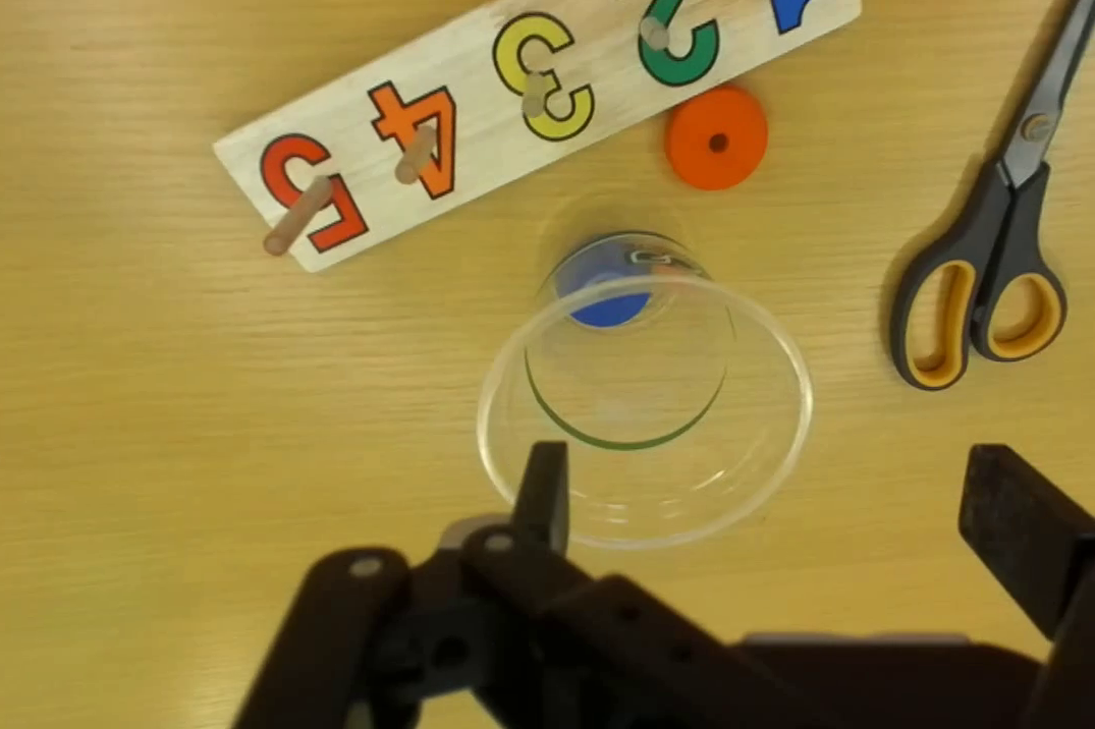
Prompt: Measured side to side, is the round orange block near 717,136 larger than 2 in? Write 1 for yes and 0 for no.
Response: 0

